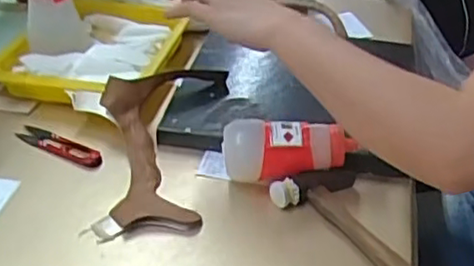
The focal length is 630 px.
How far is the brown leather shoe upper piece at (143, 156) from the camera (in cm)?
69.0
